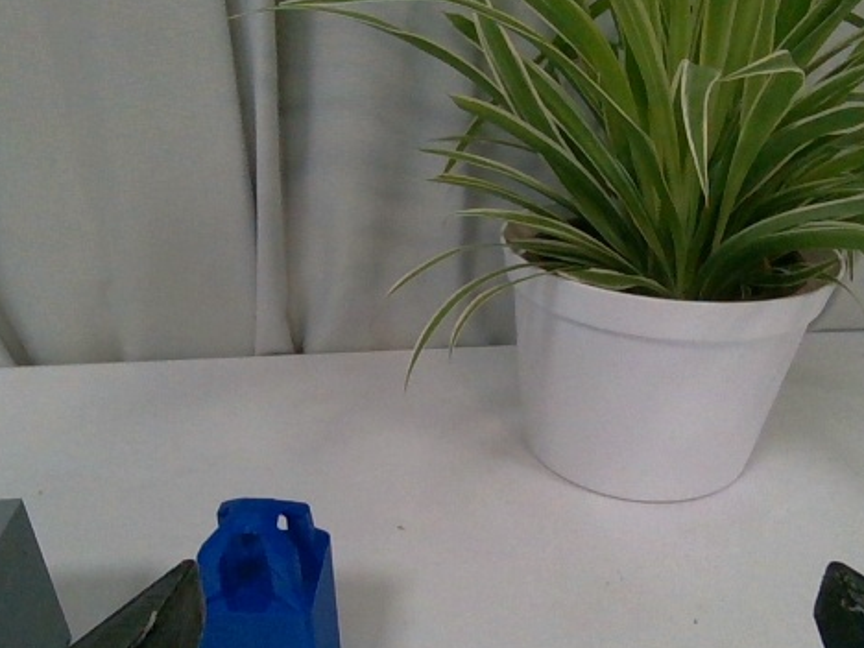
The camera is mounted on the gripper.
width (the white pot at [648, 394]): 5.4 inches
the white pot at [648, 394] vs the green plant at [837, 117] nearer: the green plant
